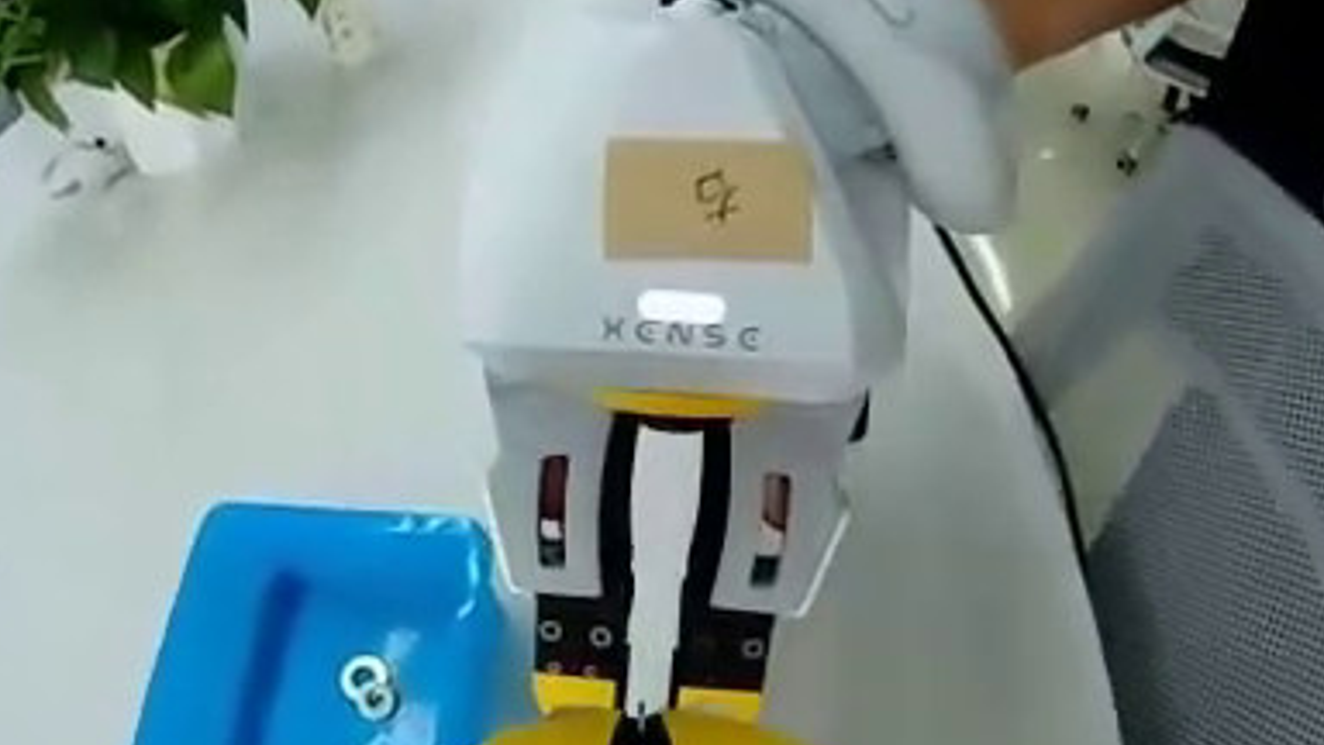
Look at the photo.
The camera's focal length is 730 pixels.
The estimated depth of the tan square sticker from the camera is 9cm.
